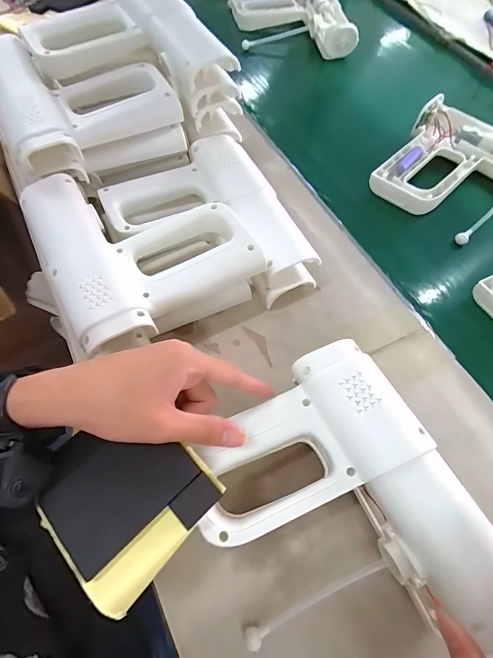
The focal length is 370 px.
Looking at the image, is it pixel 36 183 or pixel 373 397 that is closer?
pixel 373 397

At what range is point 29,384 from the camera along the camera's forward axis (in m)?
0.248

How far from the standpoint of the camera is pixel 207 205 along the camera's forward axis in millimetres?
359

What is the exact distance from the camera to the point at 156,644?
38.1 centimetres

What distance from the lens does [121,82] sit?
40.9 cm

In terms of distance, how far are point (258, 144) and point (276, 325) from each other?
265 millimetres

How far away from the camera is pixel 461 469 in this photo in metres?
0.335

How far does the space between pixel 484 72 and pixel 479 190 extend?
0.933 ft

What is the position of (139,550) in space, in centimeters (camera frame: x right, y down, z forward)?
(-6.8, 13.9, 23.6)

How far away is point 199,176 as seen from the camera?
42.3 cm

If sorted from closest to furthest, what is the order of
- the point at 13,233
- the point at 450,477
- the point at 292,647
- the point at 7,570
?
the point at 450,477, the point at 292,647, the point at 7,570, the point at 13,233

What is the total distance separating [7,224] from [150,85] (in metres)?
0.253

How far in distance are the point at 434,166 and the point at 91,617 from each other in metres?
0.639

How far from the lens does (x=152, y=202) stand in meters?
0.421

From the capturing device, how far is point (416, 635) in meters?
0.289

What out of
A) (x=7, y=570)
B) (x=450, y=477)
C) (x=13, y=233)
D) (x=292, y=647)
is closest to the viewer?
(x=450, y=477)

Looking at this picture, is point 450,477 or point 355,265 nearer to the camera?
point 450,477

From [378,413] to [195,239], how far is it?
25.3cm

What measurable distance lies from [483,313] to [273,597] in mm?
353

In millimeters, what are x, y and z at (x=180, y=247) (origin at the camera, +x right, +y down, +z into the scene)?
(-72, -91, 402)

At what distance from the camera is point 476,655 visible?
0.707ft

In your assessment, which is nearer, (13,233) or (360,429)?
(360,429)

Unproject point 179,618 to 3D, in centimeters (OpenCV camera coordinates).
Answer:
(-5.3, 22.6, 29.6)
